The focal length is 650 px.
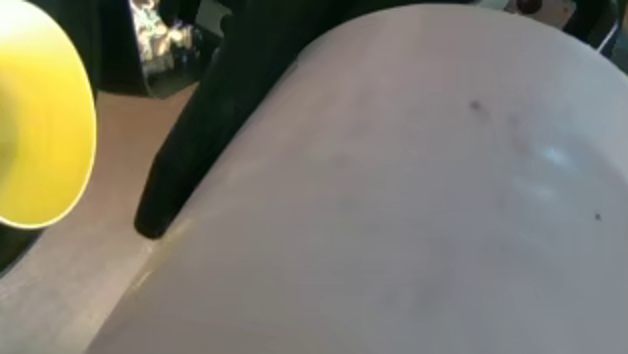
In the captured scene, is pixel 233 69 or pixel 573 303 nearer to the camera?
pixel 573 303

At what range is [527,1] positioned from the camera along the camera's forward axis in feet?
0.456

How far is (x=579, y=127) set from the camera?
0.085 meters

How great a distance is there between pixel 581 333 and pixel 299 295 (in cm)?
3.0

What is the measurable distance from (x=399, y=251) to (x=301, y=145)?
22 mm

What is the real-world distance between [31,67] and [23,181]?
2.62 inches

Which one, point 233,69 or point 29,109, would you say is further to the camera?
point 29,109

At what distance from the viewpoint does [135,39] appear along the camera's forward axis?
0.520m

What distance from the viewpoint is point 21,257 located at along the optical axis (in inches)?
16.08

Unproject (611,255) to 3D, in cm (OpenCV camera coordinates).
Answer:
(3.6, 1.0, 7.4)

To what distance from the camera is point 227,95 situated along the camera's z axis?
0.102m

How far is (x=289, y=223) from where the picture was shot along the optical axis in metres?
0.074

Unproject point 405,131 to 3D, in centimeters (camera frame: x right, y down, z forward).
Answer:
(1.2, -0.6, 8.2)

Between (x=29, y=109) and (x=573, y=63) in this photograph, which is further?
(x=29, y=109)

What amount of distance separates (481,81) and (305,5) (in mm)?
34

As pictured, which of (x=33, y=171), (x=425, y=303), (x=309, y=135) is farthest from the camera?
(x=33, y=171)

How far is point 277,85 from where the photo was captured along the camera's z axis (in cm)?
10.3

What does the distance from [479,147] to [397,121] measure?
0.037 ft

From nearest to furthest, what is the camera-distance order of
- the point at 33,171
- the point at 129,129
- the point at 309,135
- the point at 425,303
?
the point at 425,303
the point at 309,135
the point at 33,171
the point at 129,129

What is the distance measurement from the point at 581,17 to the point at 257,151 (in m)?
0.088

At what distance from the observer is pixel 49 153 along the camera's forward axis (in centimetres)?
41.8

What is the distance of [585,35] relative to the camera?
0.139m

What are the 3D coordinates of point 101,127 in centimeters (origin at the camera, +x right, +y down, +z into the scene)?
(-15.7, -3.8, 52.4)
